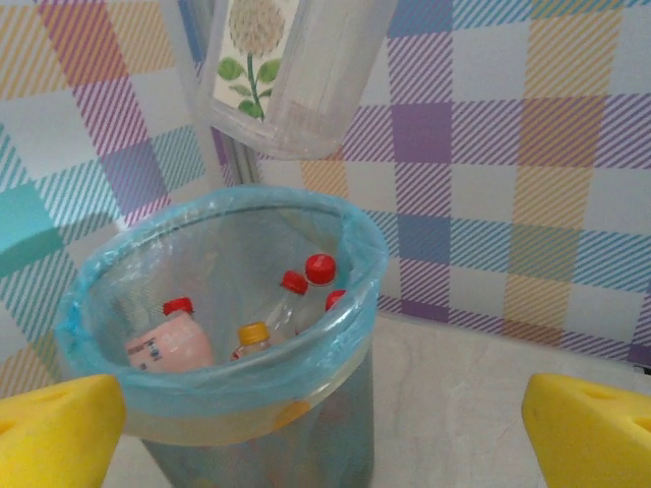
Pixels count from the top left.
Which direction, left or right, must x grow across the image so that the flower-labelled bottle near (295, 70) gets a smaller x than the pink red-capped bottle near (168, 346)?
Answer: left
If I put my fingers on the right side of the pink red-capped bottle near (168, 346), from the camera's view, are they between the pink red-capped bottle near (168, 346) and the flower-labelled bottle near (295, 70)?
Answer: yes
